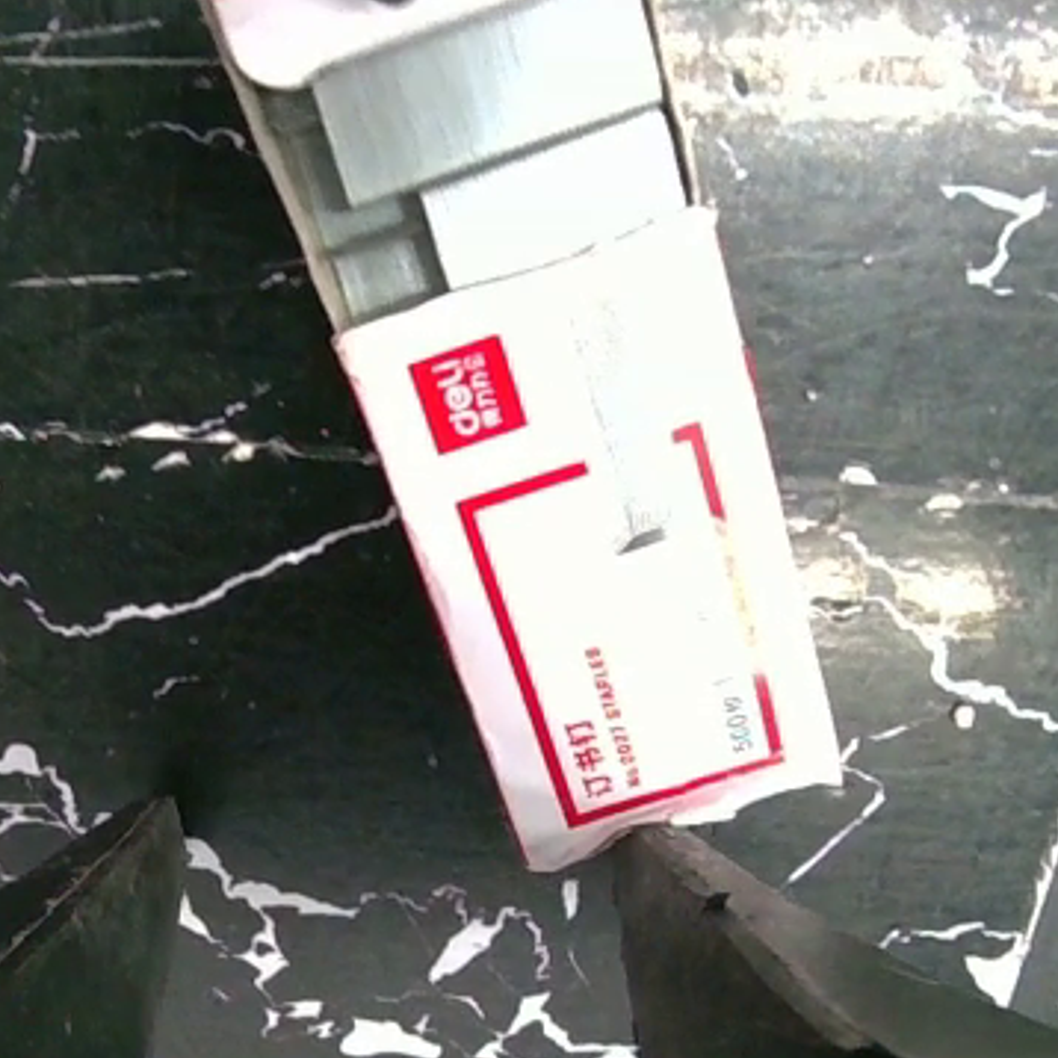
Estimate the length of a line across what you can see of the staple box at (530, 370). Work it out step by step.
Real size ≈ 3.9 cm
Edge pixels: (368, 421), (734, 306)
Apparent size = √((734 − 368)² + (421 − 306)²) = 384 px
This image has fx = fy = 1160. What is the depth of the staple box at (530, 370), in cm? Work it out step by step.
Depth = focal length × real size ÷ apparent size = 1160 × 3.9 ÷ 384 = 11.8 cm
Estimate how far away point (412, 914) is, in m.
0.158
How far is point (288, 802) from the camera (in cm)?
15.2
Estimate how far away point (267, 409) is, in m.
0.131
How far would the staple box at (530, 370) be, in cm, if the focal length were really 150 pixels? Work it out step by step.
Depth = focal length × real size ÷ apparent size = 150 × 3.9 ÷ 384 = 1.5 cm
